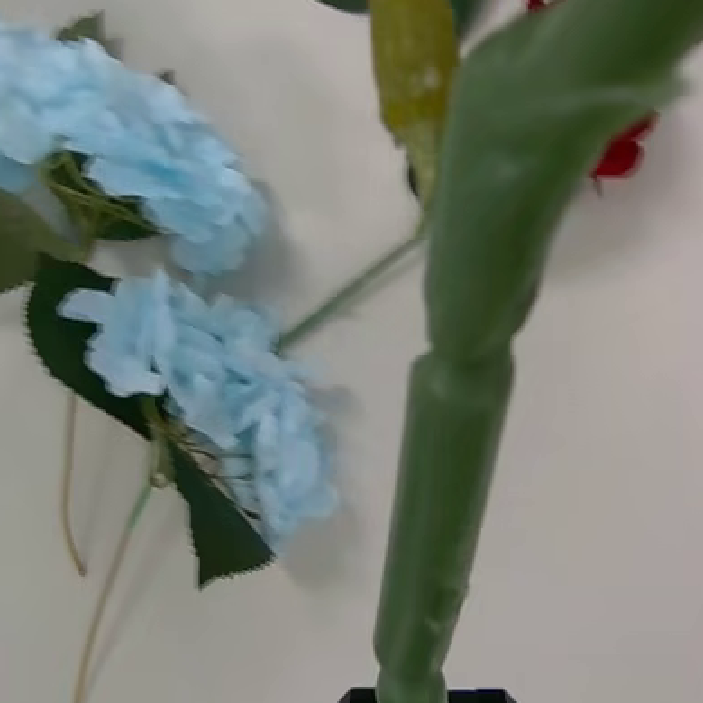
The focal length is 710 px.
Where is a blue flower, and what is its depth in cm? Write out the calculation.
Location: (260, 424)
Endpoints: (118, 284), (335, 495)
Size in pixels = sqrt((335 - 118)^2 + (495 - 284)^2) = 303 px
True size ≈ 16.4 cm
Depth = focal length * true size / size in pixels = 710 * 16.4 / 303 = 38.4 cm
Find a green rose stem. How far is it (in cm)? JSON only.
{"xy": [521, 125], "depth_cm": 5.4}
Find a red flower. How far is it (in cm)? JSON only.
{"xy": [626, 152], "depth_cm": 32.4}
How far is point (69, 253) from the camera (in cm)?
44.5
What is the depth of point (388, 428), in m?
0.393
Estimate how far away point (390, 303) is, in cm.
39.5
